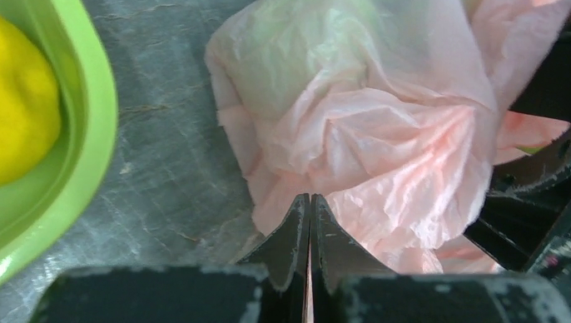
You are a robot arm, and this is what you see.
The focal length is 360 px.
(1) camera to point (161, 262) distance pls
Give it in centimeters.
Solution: 20.3
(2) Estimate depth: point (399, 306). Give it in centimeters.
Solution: 3.1
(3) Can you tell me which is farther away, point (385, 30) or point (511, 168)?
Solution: point (385, 30)
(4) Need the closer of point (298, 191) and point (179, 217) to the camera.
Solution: point (298, 191)
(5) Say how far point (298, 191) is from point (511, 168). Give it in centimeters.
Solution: 9.6
